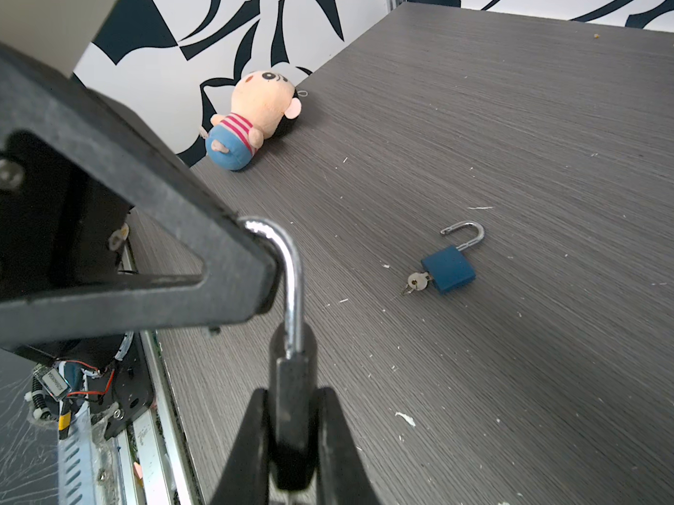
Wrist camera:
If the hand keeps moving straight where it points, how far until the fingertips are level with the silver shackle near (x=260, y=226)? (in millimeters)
9 mm
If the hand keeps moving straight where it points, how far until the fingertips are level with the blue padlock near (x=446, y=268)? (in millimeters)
194 mm
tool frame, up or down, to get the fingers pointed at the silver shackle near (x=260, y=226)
Up
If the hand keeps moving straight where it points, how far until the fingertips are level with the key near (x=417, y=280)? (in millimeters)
199 mm
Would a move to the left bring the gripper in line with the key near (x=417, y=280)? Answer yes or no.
No
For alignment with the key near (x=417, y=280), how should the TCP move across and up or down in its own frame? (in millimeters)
128 mm right; 109 mm down
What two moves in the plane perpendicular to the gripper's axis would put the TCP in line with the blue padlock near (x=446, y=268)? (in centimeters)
15.1 cm right; 9.2 cm down
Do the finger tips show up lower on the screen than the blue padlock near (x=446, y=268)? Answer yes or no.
Yes
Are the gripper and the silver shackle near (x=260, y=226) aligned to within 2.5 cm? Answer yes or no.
No
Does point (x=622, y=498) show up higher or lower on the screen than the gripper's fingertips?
Lower
